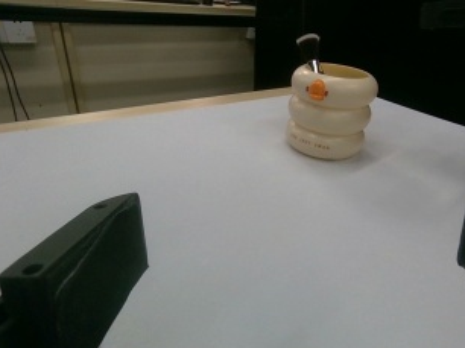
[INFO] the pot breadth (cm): 10
